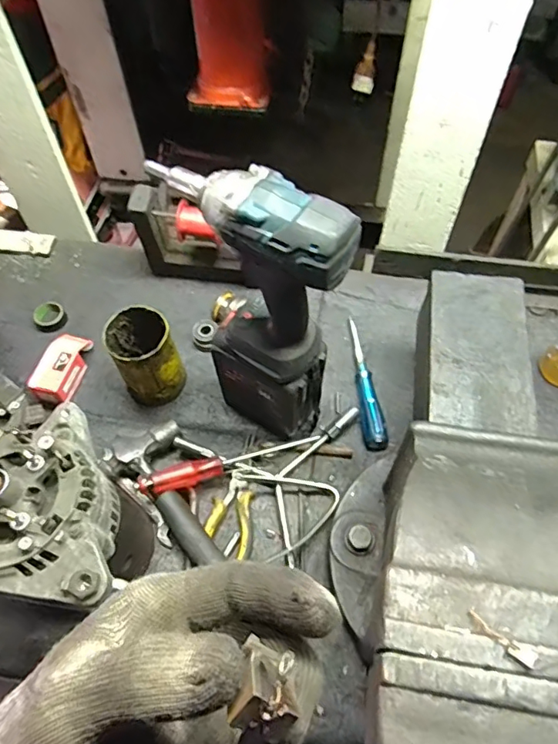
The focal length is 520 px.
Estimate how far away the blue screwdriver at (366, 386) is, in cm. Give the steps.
Edge pixels: (351, 318), (378, 452)
Actual size parallel to the image plane ≈ 17.6 cm
Size in the image = √((378 - 351)² + (452 - 318)²) = 137 px
Distance = focal length × actual size / size in the image = 520 × 17.6 / 137 = 66.8 cm
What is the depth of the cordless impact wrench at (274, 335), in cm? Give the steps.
Edge pixels: (272, 169), (274, 435)
Actual size parallel to the image plane ≈ 27.0 cm
Size in the image = √((274 - 272)² + (435 - 169)²) = 266 px
Distance = focal length × actual size / size in the image = 520 × 27.0 / 266 = 52.8 cm
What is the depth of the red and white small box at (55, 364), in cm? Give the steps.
Edge pixels: (81, 337), (43, 400)
Actual size parallel to the image plane ≈ 9.5 cm
Size in the image = √((81 - 43)² + (400 - 337)²) = 74 px
Distance = focal length × actual size / size in the image = 520 × 9.5 / 74 = 66.8 cm
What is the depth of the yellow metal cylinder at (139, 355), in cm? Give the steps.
Edge pixels: (123, 308), (170, 402)
Actual size parallel to the image plane ≈ 12.7 cm
Size in the image = √((170 - 123)² + (402 - 308)²) = 105 px
Distance = focal length × actual size / size in the image = 520 × 12.7 / 105 = 62.9 cm
